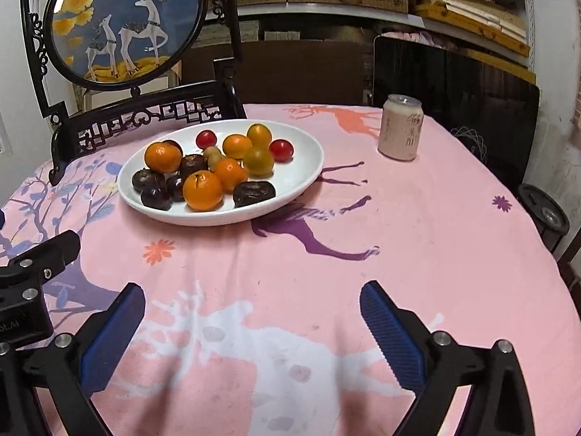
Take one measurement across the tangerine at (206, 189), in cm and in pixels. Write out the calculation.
Real size ≈ 4.0 cm
Edges: (183, 194), (222, 187)
Size in the image = √((222 - 183)² + (194 - 187)²) = 40 px
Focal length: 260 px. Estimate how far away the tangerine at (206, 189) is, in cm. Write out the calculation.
Depth = focal length × real size / size in the image = 260 × 4.0 / 40 = 26.0 cm
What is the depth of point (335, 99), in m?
1.023
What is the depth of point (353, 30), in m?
0.894
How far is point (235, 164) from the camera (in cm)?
27.5
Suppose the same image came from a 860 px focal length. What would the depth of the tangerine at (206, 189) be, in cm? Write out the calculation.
Depth = focal length × real size / size in the image = 860 × 4.0 / 40 = 86.0 cm
